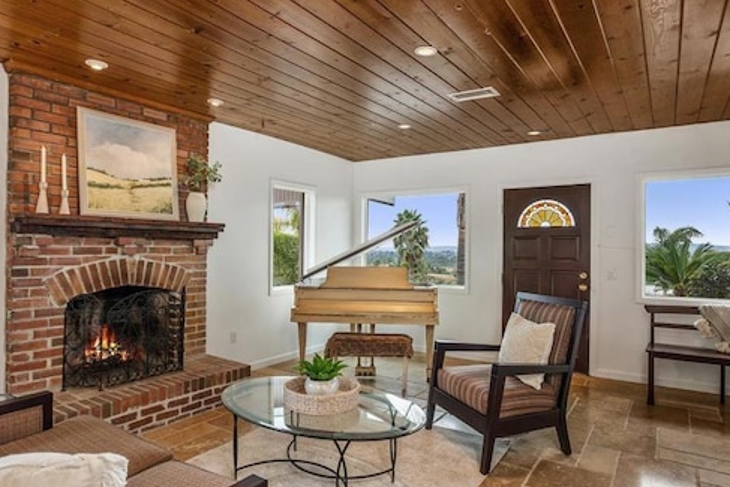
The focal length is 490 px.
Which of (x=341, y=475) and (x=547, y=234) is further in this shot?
(x=547, y=234)

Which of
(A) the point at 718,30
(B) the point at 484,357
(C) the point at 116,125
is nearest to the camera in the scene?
(A) the point at 718,30

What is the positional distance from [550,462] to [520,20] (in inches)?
102

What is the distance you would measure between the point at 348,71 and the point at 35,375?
304 centimetres

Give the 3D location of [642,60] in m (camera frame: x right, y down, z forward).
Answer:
(1.75, -1.15, 3.09)

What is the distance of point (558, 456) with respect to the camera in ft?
10.1

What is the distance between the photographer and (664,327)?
15.3ft

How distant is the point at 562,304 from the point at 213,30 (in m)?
2.74

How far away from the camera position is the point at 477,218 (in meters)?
5.79

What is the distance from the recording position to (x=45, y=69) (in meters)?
3.36

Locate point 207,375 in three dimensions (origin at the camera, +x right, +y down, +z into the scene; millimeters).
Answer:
(-1285, 1079, 3965)

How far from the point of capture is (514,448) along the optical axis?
320 cm

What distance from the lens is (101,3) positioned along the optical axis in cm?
242

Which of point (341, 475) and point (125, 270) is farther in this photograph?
point (125, 270)

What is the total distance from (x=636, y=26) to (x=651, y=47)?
0.36 m

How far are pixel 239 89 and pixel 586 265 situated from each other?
386 cm

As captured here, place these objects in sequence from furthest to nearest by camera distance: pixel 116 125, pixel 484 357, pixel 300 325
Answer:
pixel 484 357, pixel 300 325, pixel 116 125

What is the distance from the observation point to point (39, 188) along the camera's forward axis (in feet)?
11.2

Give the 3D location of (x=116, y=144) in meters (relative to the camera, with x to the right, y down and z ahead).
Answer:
(-1.96, -0.78, 3.87)

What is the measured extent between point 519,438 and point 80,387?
323 cm

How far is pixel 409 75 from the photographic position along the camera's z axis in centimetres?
338

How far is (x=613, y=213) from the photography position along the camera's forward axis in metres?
5.00

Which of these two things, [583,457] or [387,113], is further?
[387,113]
